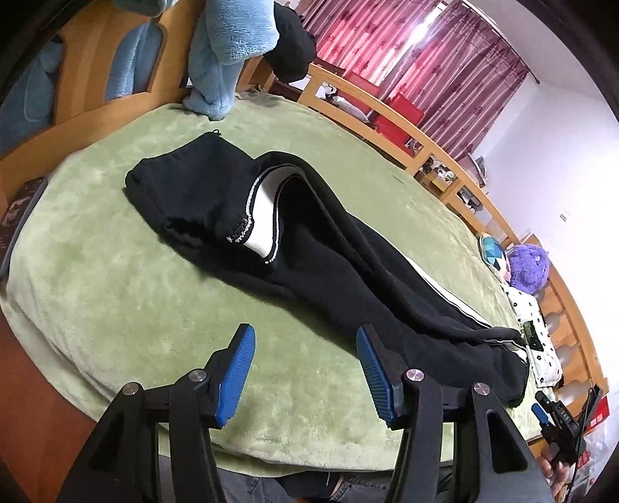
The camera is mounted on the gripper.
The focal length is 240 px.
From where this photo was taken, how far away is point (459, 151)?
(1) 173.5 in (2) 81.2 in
2
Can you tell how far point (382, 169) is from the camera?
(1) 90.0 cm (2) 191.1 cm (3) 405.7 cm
1
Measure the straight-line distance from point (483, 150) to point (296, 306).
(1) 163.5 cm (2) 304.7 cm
2
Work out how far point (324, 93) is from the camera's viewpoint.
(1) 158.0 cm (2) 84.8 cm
1
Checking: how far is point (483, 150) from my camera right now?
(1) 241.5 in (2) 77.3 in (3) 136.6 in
2
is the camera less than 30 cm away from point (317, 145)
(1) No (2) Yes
1
